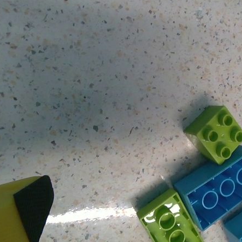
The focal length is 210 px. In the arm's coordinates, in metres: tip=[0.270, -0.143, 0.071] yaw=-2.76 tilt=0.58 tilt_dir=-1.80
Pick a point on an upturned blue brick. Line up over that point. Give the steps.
Upturned blue brick: at (221, 187)
Going straight down, the gripper lands at: (124, 158)
Gap right in the image ~ 0.071 m
Gap up in the image ~ -0.023 m
Image right, in the arm's axes = (cos(yaw), sin(yaw)) = (cos(-2.76), sin(-2.76)) = (-0.928, -0.372)
Image up, in the arm's axes = (-sin(yaw), cos(yaw)) = (0.372, -0.928)
Move = gap right * image right + gap up * image up = 0.071 * (-0.928, -0.372) + (-0.023) * (0.372, -0.928) = (-0.074, -0.005) m
Target = tip + move = (0.270, -0.143) + (-0.074, -0.005) = (0.196, -0.148) m
Distance to move = sqrt((-0.074)**2 + (-0.005)**2) = 0.074 m
Already lined up (within 0.02 m)? 0.074 >= 0.02, so no
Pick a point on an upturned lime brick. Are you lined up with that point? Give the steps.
Upturned lime brick: at (172, 222)
Going straight down, the gripper lands at: (124, 158)
Gap right in the image ~ 0.033 m
Gap up in the image ~ -0.046 m
Image right, in the arm's axes = (cos(yaw), sin(yaw)) = (cos(-2.76), sin(-2.76)) = (-0.928, -0.372)
Image up, in the arm's axes = (-sin(yaw), cos(yaw)) = (0.372, -0.928)
Move = gap right * image right + gap up * image up = 0.033 * (-0.928, -0.372) + (-0.046) * (0.372, -0.928) = (-0.048, 0.030) m
Target = tip + move = (0.270, -0.143) + (-0.048, 0.030) = (0.222, -0.113) m
Distance to move = sqrt((-0.048)**2 + 0.030**2) = 0.057 m
Lined up (within 0.02 m)? 0.057 >= 0.02, so no
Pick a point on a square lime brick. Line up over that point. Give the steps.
Square lime brick: at (216, 134)
Going straight down, the gripper lands at: (124, 158)
Gap right in the image ~ 0.059 m
Gap up in the image ~ 0.018 m
Image right, in the arm's axes = (cos(yaw), sin(yaw)) = (cos(-2.76), sin(-2.76)) = (-0.928, -0.372)
Image up, in the arm's axes = (-sin(yaw), cos(yaw)) = (0.372, -0.928)
Move = gap right * image right + gap up * image up = 0.059 * (-0.928, -0.372) + 0.018 * (0.372, -0.928) = (-0.048, -0.039) m
Target = tip + move = (0.270, -0.143) + (-0.048, -0.039) = (0.222, -0.182) m
Distance to move = sqrt((-0.048)**2 + (-0.039)**2) = 0.062 m
Already lined up (within 0.02 m)? 0.062 >= 0.02, so no
